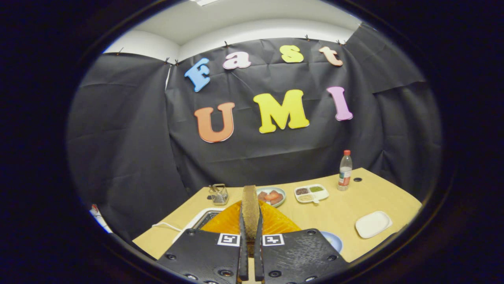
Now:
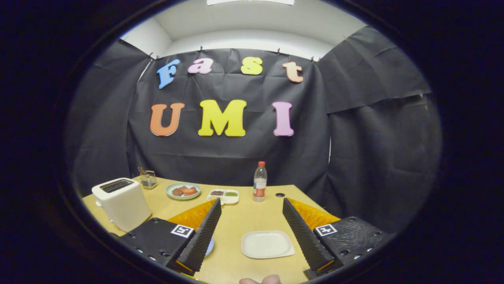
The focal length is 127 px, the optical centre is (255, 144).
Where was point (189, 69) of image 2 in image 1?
[224, 66]
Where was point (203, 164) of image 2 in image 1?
[273, 162]
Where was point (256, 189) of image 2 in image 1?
[344, 178]
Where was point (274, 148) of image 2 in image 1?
[338, 134]
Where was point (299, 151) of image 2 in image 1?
[358, 133]
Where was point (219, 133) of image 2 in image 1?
[282, 127]
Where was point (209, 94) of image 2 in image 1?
[260, 87]
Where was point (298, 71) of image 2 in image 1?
[335, 55]
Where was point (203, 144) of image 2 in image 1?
[267, 141]
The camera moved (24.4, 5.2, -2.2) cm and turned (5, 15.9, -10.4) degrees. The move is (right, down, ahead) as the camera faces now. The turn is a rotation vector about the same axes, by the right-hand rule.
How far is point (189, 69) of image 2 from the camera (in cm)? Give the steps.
Match in image 1: (224, 66)
Lens distortion: too large to triangulate
Depth by eye ≈ 85.3 cm
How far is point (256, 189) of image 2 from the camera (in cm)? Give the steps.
Match in image 1: (344, 178)
Lens distortion: too large to triangulate
Depth by eye ≈ 59.0 cm
